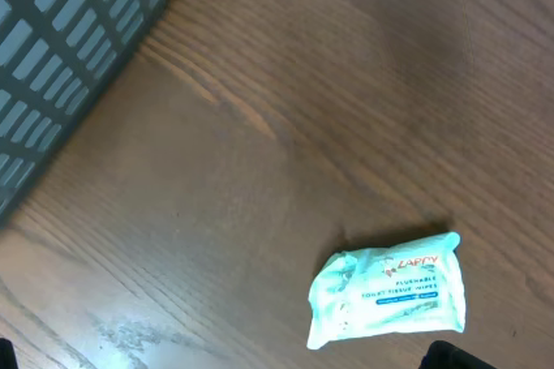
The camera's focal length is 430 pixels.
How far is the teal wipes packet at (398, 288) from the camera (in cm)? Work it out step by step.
Actual size ≈ 12.0 cm
Endpoints: (309, 299), (462, 281)
Size in pixels = √((462 - 309)² + (299 - 281)²) = 154 px
Distance from the camera = focal length · actual size / size in pixels = 430 · 12.0 / 154 = 33.5 cm
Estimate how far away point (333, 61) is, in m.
0.373
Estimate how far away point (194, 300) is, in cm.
36.9
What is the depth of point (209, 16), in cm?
38.1
